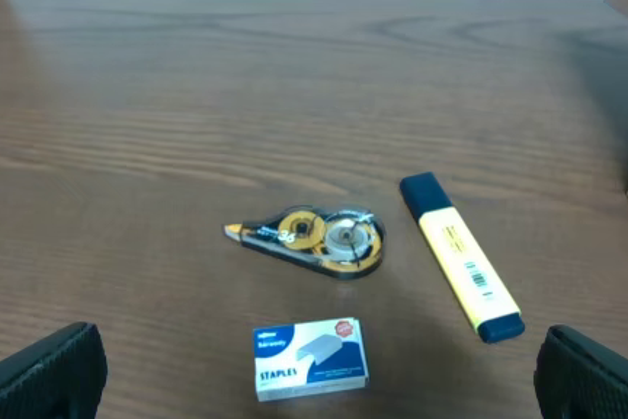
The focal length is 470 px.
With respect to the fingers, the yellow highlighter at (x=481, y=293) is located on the right.
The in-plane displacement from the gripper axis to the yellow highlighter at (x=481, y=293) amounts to 8.7 cm right and 8.7 cm down.
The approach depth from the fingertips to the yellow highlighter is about 12.5 cm.
